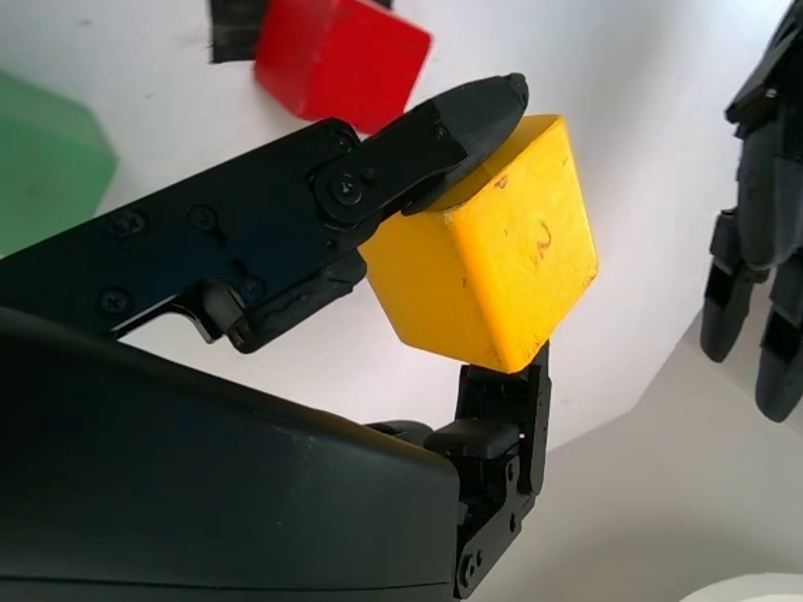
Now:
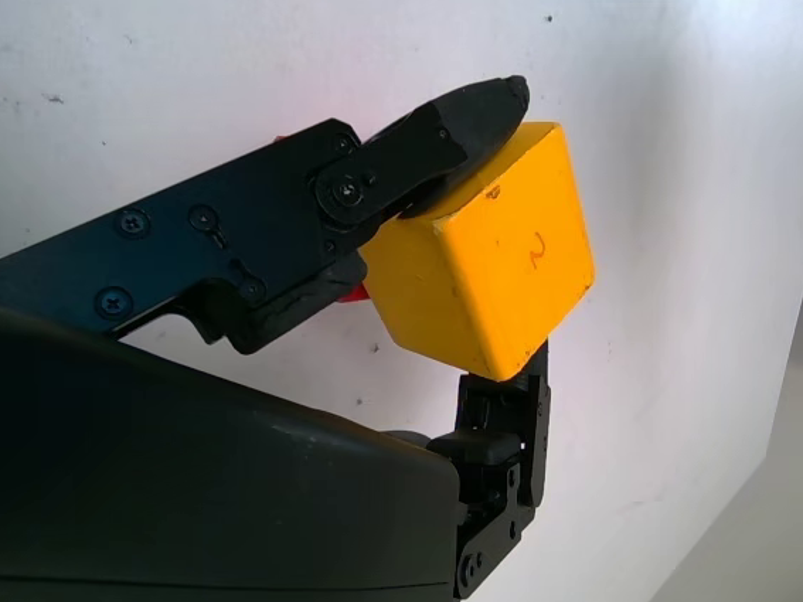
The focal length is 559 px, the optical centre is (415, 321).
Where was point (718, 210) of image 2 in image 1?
[662, 180]
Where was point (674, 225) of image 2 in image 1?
[616, 177]
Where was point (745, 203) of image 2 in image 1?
[690, 184]
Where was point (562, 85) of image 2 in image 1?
[553, 12]
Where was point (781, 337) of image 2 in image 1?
[682, 316]
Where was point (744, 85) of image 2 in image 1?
[726, 76]
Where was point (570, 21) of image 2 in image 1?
out of view
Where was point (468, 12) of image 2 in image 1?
out of view
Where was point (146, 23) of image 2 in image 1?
out of view
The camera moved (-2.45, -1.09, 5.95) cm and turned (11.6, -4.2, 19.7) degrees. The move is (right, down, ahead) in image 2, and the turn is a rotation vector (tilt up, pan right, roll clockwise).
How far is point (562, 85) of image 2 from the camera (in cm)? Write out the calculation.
Match in image 1: (553, 12)
Lens distortion: small
Corrected for the turn = (553, 12) rotated by (-11.6, 4.2, -19.7) degrees = (496, 110)
Parallax in x = 496 − 562 = -66 px
Pixels from centre = 496 − 415 = 81 px
Depth = (focal length × move right − pixels from centre × move ahead) / parallax = (559 × (-2.45) − 81 × 5.95) / (-66) = (-1369.55 − 481.95) / (-66) = -1851.5 / (-66) = 28.1 cm
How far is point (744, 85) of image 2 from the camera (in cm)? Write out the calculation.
Match in image 1: (726, 76)
Lens distortion: small
Corrected for the turn = (726, 76) rotated by (-11.6, 4.2, -19.7) degrees = (673, 103)
Parallax in x = 673 − 744 = -71 px
Pixels from centre = 673 − 415 = 258 px
Depth = (focal length × move right − pixels from centre × move ahead) / parallax = (559 × (-2.45) − 258 × 5.95) / (-71) = (-1369.55 − 1535.1) / (-71) = -2904.65 / (-71) = 40.9 cm
